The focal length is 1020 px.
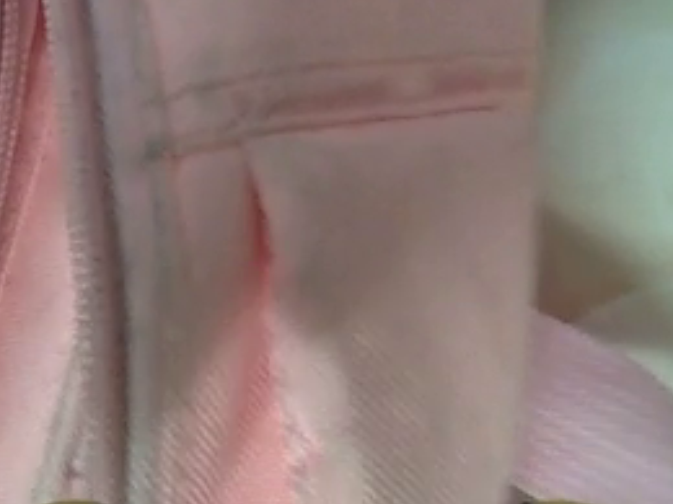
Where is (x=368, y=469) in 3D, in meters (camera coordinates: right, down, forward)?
(0.003, 0.023, 0.112)

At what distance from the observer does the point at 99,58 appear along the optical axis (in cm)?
9.9

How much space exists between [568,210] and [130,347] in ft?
0.27

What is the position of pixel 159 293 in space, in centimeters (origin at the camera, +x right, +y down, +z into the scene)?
(-1.8, 0.4, 10.2)

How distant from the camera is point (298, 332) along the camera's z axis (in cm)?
10.9

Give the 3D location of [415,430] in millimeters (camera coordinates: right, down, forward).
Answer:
(9, 20, 116)

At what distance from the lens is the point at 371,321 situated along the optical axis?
11.4cm

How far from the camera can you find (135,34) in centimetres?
10.1

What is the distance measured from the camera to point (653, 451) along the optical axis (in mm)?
139

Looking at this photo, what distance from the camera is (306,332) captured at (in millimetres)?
109

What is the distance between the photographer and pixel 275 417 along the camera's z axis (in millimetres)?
113

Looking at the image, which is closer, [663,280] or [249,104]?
[249,104]

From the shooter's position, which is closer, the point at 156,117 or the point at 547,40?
the point at 156,117

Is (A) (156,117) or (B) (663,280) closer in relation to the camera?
(A) (156,117)

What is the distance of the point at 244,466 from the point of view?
0.11 meters

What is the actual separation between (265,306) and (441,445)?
0.03 metres

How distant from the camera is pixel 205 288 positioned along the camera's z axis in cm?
10.6

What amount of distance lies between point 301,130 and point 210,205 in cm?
1.4

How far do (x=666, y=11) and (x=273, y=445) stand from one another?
0.09 metres

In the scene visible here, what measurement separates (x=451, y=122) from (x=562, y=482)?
4.9 centimetres
